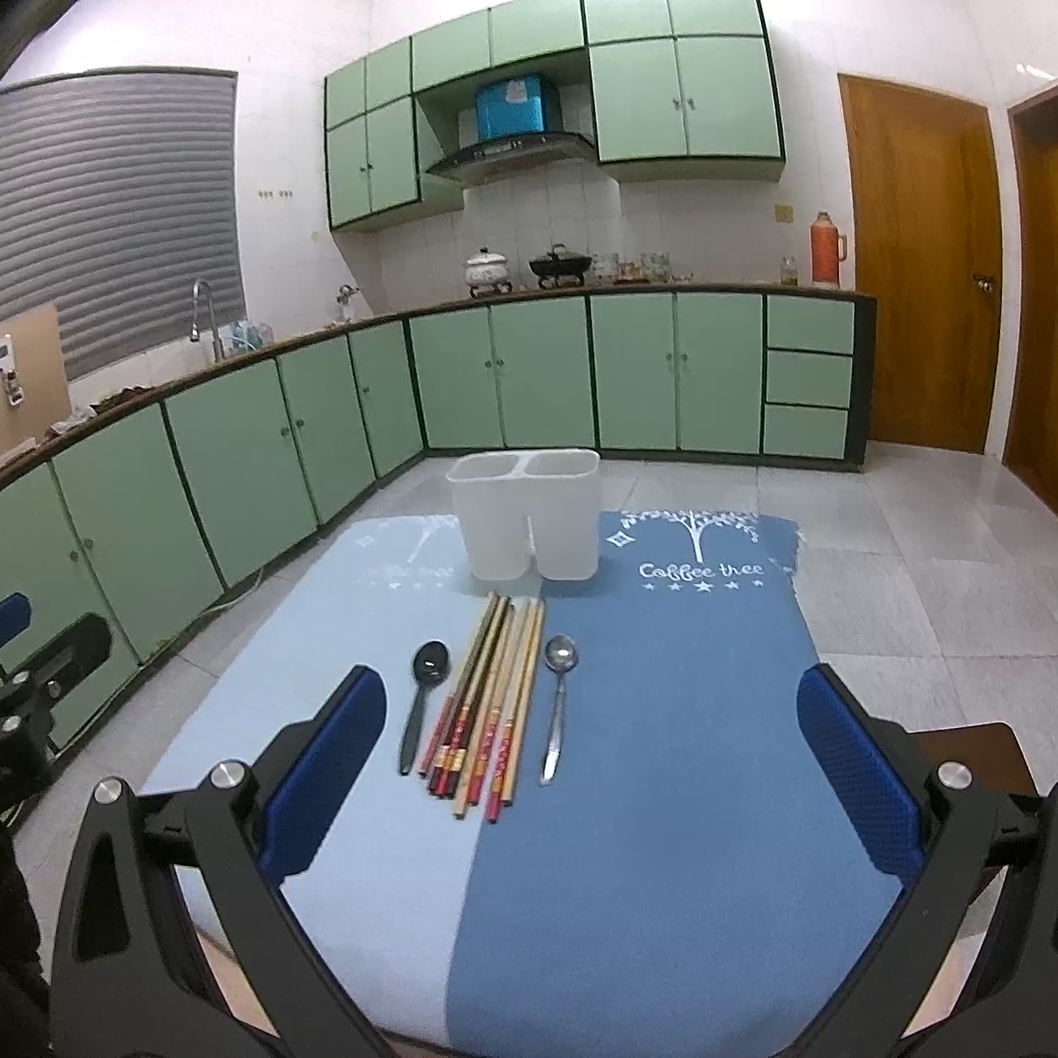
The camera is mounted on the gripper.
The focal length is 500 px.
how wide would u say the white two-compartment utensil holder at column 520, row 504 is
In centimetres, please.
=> 14.3 cm
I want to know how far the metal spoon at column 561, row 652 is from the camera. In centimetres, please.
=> 42.2 cm
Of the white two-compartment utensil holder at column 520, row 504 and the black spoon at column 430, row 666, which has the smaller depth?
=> the black spoon
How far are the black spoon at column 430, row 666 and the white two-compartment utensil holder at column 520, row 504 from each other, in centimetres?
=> 18.2 cm
